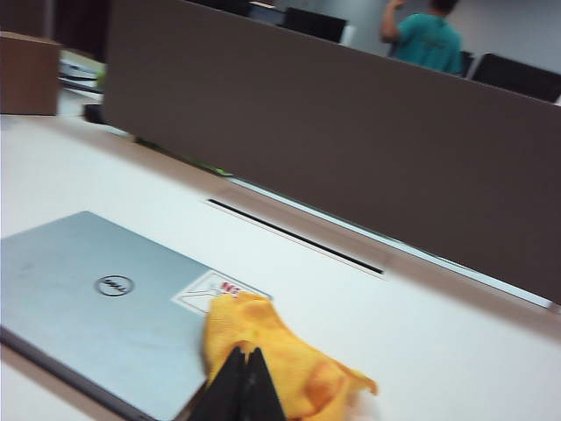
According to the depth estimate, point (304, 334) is 50.6cm from the camera.
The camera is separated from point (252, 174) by 89.5cm.
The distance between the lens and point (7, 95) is 93.3cm.
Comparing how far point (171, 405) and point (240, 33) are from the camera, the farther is point (240, 33).
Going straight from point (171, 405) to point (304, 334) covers 20.2cm.
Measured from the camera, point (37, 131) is 90.2cm away.
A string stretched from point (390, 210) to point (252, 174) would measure 31.2cm.
